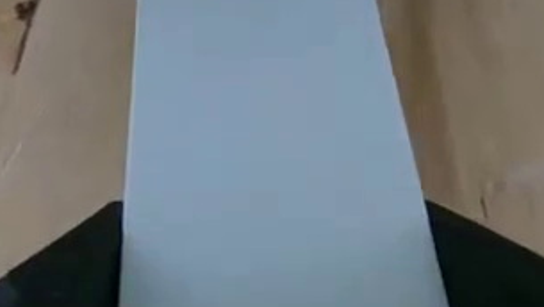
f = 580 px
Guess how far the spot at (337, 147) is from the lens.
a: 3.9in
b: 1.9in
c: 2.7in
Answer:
a
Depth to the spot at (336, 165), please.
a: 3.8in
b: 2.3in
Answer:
a
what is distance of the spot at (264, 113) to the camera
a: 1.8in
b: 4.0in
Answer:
b
